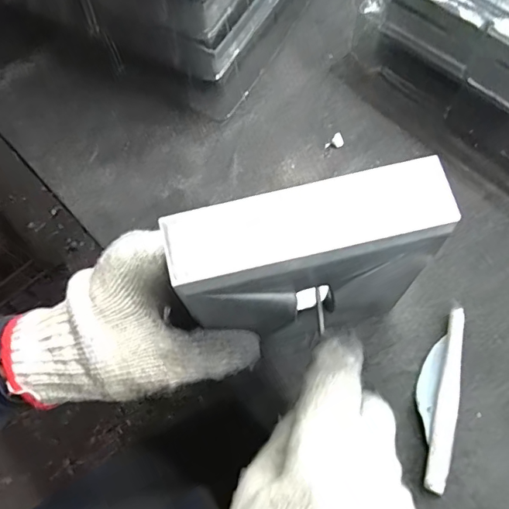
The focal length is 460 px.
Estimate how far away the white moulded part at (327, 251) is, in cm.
25.1
